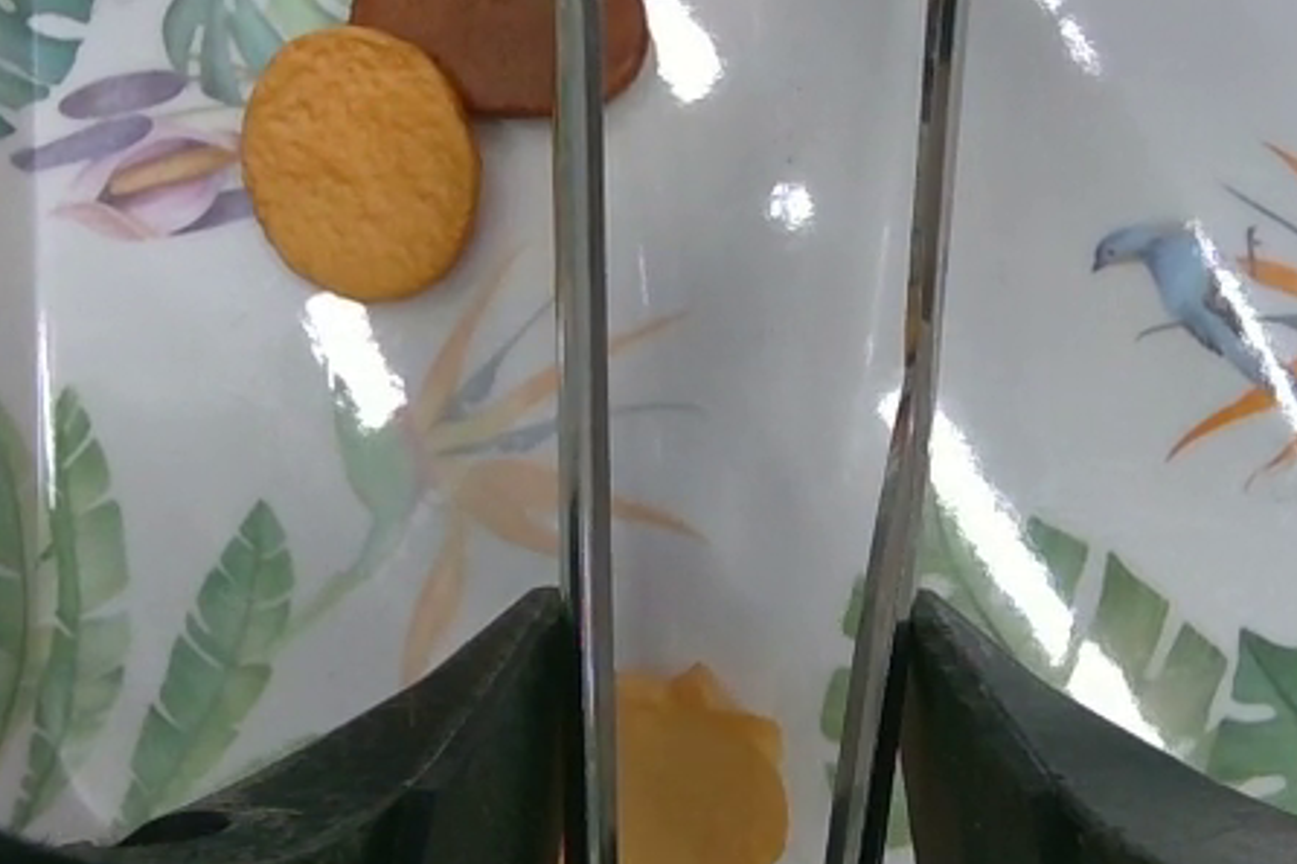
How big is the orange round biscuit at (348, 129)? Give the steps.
Real span ≈ 4.3 cm
Edges: (316, 32), (403, 294)
Apparent span = sqrt((403 - 316)^2 + (294 - 32)^2) = 276 px
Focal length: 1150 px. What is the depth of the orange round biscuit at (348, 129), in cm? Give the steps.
Depth = focal length * real span / apparent span = 1150 * 4.3 / 276 = 17.9 cm
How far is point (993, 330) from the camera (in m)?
0.193
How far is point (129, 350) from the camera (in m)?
0.196
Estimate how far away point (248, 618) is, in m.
0.197
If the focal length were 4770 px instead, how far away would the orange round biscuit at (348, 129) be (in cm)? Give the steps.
Depth = focal length * real span / apparent span = 4770 * 4.3 / 276 = 74.3 cm
